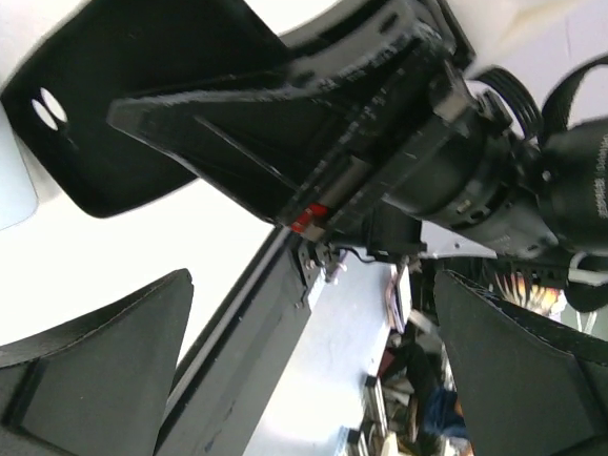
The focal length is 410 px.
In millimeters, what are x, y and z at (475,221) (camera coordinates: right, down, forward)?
(78, -3, 185)

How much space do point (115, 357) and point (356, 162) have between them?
10.2 centimetres

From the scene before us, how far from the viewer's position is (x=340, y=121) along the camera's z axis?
0.150 m

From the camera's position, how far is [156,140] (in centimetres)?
16.7

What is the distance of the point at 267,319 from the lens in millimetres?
468

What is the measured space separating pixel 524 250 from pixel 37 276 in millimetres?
258

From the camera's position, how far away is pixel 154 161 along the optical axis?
205 mm

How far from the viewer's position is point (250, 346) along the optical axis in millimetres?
440

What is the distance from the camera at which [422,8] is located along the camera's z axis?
0.446ft

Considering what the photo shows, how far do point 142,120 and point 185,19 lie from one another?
4.1cm

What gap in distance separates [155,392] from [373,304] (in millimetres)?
822

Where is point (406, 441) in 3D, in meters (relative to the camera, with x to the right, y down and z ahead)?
(0.789, 1.644, 3.115)

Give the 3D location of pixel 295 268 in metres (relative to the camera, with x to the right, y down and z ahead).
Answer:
(-0.011, 0.051, 0.520)

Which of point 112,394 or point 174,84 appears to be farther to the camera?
point 174,84

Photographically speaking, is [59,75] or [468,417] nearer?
[468,417]

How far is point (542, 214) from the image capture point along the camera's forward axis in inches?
6.51

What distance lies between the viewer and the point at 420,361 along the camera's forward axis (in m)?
3.304

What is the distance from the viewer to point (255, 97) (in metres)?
0.149

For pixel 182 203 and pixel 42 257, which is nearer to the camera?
pixel 42 257

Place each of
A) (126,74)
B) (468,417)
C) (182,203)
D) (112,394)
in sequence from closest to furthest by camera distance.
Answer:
(112,394), (468,417), (126,74), (182,203)

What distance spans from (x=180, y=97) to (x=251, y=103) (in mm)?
28

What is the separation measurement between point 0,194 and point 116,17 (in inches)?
4.35

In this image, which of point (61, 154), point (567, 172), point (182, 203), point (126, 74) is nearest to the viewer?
point (567, 172)
